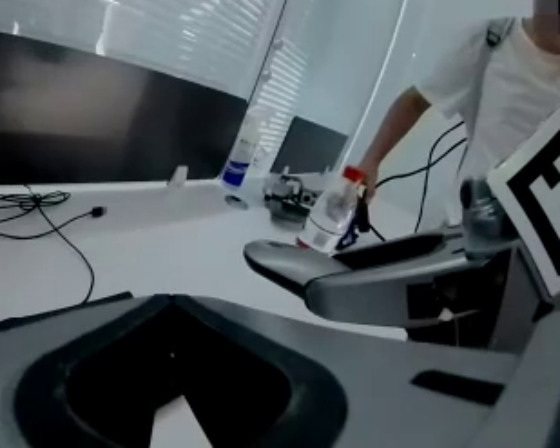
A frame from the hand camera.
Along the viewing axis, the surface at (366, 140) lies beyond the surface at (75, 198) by 1.472 metres.
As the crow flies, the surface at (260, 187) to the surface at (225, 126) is 0.302 metres.
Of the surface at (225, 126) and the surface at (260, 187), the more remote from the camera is the surface at (260, 187).
